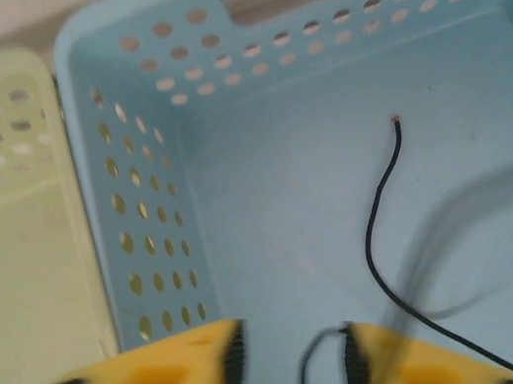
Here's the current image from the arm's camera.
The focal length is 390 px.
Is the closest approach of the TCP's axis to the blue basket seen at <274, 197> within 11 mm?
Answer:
No.
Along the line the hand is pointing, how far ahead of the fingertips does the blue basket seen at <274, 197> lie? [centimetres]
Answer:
It's 11.0 cm.
